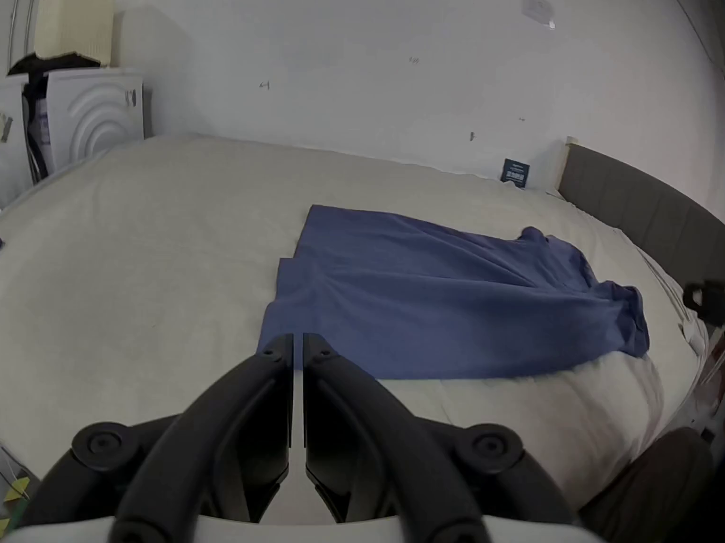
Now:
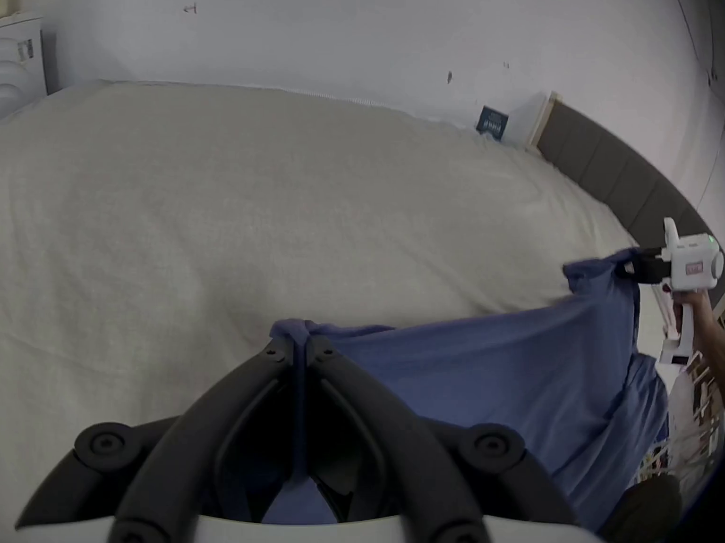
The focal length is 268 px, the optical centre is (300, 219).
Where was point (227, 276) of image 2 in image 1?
[297, 232]
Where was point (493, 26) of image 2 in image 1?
[506, 85]
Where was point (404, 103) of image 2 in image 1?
[433, 161]
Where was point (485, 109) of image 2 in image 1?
[507, 161]
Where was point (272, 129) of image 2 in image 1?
[325, 175]
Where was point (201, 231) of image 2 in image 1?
[283, 216]
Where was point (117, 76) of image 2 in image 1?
[203, 131]
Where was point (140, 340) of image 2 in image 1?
[250, 249]
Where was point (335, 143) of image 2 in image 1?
[367, 184]
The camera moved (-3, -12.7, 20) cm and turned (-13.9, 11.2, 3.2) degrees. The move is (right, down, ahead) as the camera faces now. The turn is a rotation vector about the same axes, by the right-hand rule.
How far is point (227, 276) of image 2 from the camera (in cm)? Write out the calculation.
Match in image 1: (297, 232)
Lens distortion: small
Corrected for the turn = (297, 232) rotated by (13.9, -11.2, -3.2) degrees = (242, 167)
Shift in y = 167 - 276 = -109 px
Pixels from centre = 167 - 219 = -52 px
Depth = (focal length * move down - pixels from centre * move ahead) / shift = (268 * (-12.7) - (-52) * 20) / (-109) = (-3403.6 - (-1040)) / (-109) = -2363.6 / (-109) = 21.7 cm
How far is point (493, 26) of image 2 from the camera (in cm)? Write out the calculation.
Match in image 1: (506, 85)
Lens distortion: too large to triangulate
Depth by eye ≈ 70.9 cm
